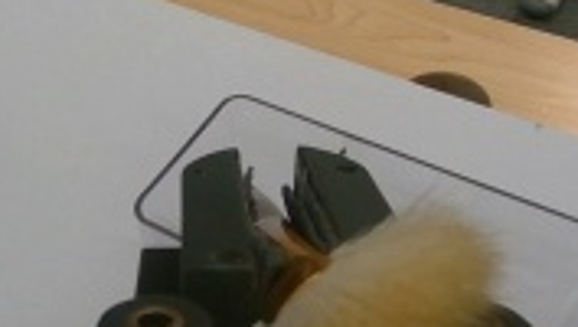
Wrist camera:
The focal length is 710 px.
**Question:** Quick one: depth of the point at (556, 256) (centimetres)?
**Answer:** 21.6 centimetres

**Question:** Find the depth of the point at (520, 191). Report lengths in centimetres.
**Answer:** 35.2 centimetres

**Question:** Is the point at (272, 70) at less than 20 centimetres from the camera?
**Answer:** No

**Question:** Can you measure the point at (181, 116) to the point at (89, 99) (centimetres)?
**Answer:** 5.4 centimetres

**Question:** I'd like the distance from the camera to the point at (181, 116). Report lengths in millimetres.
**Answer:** 382 millimetres

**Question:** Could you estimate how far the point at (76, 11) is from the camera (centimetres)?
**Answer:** 44.4 centimetres

